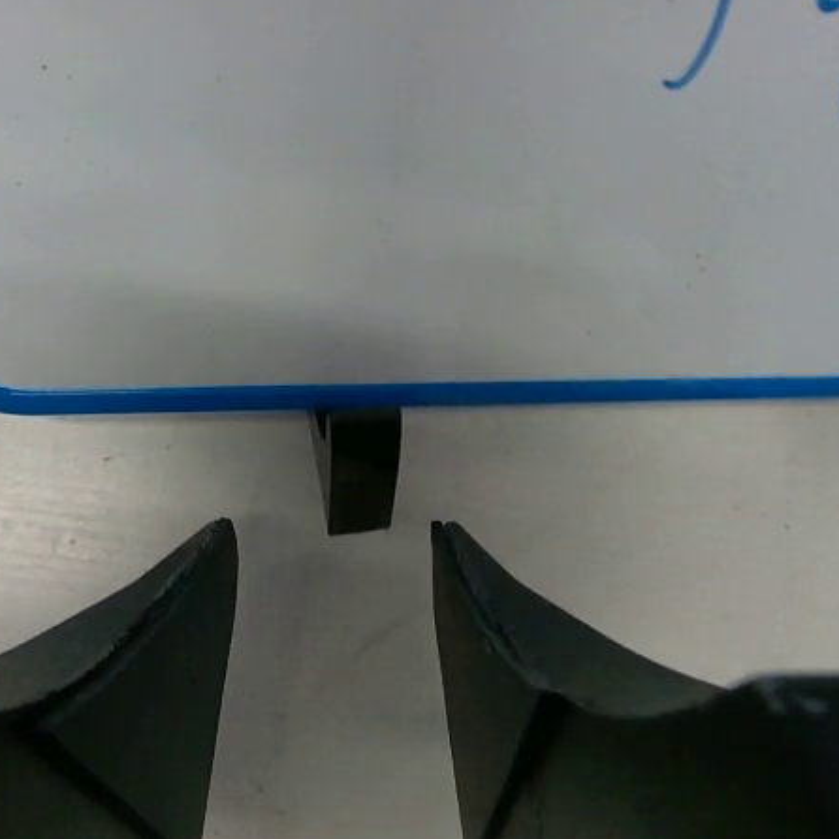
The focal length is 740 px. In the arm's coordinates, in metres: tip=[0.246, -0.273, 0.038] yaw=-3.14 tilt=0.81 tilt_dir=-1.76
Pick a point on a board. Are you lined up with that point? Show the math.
Board: pixel (132, 200)
Spot straight below the gripper: (321, 516)
Gap right in the image ~ -0.041 m
Gap up in the image ~ 0.069 m
Image right, in the arm's axes = (cos(yaw), sin(yaw)) = (cos(-3.14), sin(-3.14)) = (-1.000, -0.002)
Image up, in the arm's axes = (-sin(yaw), cos(yaw)) = (0.002, -1.000)
Move = gap right * image right + gap up * image up = -0.041 * (-1.000, -0.002) + 0.069 * (0.002, -1.000) = (0.041, -0.069) m
Target = tip + move = (0.246, -0.273) + (0.041, -0.069) = (0.287, -0.342) m
Distance to move = sqrt(0.041**2 + (-0.069)**2) = 0.080 m
Lined up (within 0.02 m)? 0.080 >= 0.02, so no
